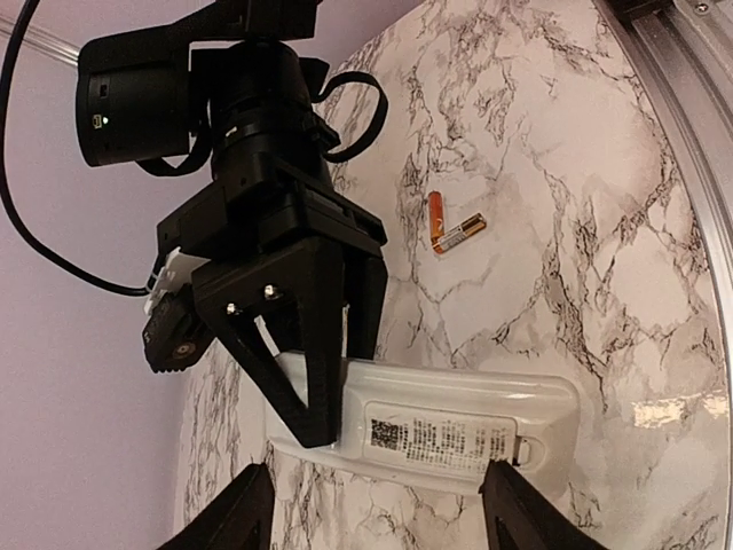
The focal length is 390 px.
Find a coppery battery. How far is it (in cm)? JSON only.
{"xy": [474, 224], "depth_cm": 26.2}
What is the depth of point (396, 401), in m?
0.136
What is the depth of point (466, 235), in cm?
26.7
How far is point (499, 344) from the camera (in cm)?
22.6
